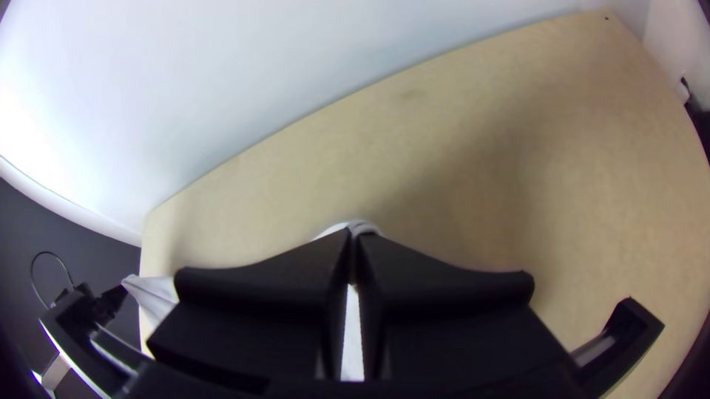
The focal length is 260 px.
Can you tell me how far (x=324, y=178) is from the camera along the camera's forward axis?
274 millimetres

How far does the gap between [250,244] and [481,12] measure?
411 mm

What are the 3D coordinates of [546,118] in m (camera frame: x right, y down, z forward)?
(0.166, -0.043, 0.170)

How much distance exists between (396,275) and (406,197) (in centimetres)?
17.0

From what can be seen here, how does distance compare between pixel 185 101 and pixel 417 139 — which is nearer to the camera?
pixel 417 139

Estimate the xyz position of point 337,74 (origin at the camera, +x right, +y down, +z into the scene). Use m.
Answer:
(-0.021, -0.122, 0.312)

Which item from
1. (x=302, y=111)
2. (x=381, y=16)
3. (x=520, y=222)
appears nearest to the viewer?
(x=520, y=222)

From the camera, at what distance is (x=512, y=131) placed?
0.606 ft

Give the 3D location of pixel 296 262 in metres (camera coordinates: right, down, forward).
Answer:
(-0.014, 0.024, 0.061)

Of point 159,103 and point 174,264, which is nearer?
point 159,103

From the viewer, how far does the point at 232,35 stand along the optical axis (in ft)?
0.78

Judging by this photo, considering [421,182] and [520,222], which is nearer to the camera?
[520,222]

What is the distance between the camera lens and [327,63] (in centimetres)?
29.5

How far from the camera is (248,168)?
363 mm

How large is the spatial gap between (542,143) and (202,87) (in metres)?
0.40

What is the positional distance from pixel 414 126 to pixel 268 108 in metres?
0.22

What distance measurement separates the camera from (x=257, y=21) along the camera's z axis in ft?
0.75

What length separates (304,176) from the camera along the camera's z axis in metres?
0.29

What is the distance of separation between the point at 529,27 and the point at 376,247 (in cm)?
29.7

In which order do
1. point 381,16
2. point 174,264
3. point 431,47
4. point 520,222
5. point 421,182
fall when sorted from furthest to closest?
point 174,264, point 431,47, point 381,16, point 421,182, point 520,222

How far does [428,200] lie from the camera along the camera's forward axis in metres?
0.20

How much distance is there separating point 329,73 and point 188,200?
0.39 metres

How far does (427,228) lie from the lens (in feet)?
0.65
